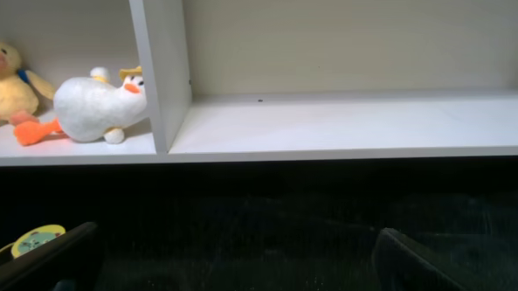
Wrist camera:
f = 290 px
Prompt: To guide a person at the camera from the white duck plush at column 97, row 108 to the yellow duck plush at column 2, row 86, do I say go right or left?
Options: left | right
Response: left

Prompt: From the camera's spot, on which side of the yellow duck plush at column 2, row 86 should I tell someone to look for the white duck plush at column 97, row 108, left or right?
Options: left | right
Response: right

